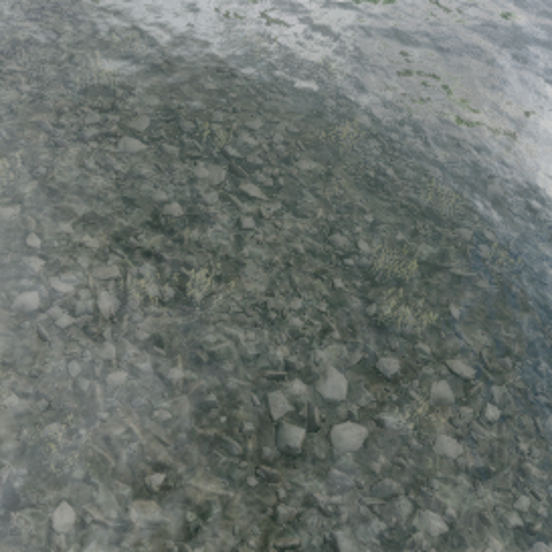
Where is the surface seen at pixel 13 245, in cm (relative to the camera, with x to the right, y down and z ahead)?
(-200, -24, 481)

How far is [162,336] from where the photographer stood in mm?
4628

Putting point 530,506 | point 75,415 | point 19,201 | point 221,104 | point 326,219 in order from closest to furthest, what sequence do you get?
1. point 75,415
2. point 530,506
3. point 19,201
4. point 326,219
5. point 221,104

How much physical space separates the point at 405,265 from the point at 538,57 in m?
5.46

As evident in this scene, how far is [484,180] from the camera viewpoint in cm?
696

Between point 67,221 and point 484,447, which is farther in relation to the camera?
point 67,221

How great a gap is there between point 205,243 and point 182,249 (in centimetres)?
21

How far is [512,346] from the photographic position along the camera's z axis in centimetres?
541

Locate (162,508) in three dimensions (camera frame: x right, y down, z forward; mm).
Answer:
(-675, 1360, 3818)

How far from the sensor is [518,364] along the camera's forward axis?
528 centimetres

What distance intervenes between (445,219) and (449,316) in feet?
4.15

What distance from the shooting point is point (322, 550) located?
390 centimetres

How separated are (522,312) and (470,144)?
2.47 metres

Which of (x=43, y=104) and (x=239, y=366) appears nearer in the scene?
(x=239, y=366)

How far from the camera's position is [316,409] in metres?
4.45

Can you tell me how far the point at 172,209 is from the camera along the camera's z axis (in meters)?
5.50

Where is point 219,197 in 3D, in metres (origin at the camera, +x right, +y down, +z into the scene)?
(-0.52, -0.72, 5.78)

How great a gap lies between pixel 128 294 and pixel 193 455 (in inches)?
51.3

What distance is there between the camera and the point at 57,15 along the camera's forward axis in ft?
23.5

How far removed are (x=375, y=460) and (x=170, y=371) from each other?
1.50m

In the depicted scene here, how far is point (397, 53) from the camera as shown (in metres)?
8.46

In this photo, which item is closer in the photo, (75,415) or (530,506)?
(75,415)

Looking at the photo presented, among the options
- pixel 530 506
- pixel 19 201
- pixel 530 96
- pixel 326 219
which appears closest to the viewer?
pixel 530 506
